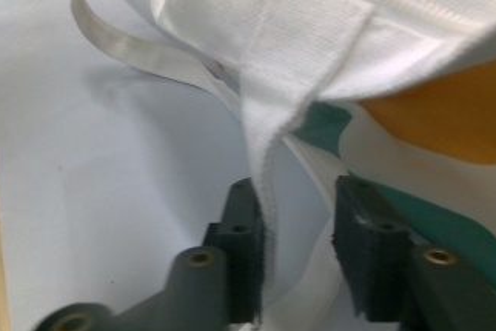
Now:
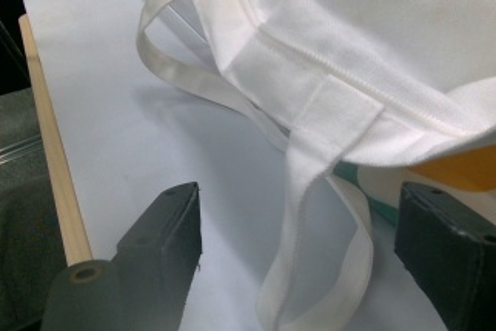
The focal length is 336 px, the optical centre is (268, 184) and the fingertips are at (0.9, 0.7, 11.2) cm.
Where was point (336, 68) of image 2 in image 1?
out of view
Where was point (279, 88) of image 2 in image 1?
[217, 12]
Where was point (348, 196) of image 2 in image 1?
[318, 171]
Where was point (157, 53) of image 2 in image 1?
[103, 25]
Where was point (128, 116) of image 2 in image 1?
[73, 98]
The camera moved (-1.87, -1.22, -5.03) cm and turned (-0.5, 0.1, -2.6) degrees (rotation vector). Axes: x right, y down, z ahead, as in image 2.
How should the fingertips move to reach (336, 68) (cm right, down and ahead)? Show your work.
Same point in image 1: out of view, so can't triangulate
Estimated depth ≈ 10.7 cm
Right of the camera = (x - centre x) · depth / focal length = (336 - 268) · 10.7 / 336 = 2.2 cm
Down from the camera = (y - centre y) · depth / focal length = (68 - 184) · 10.7 / 336 = -3.7 cm
From the fingertips = (right, down, depth) - fingertips = (2.2, -3.7, 10.7) - (0.9, 0.7, 11.2) = (1.3, -4.4, -0.5) cm
If I closed now, would that point be between the fingertips? no
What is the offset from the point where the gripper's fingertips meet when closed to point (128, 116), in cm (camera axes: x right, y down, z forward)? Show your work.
Same point in image 1: (73, 98)
Lens distortion: small
With the camera's turn undone = (73, 98) rotated by (0.5, -0.1, 2.6) degrees = (76, 86)
Shift in x = 76 - 128 = -52 px
Pixels from centre = 76 - 268 = -192 px
Depth = (focal length · move right - pixels from centre · move ahead) / shift = (336 · (-1.87) - (-192) · (-5.03)) / (-52) = (-628.32 - 965.76) / (-52) = -1594.08 / (-52) = 30.7 cm
Right of the camera ≈ -12.9 cm
Down from the camera ≈ -6.2 cm
From the fingertips = (right, down, depth) - fingertips = (-12.9, -6.2, 30.7) - (0.9, 0.7, 11.2) = (-13.8, -6.9, 19.5) cm
If I closed now, would that point be between the fingertips? no
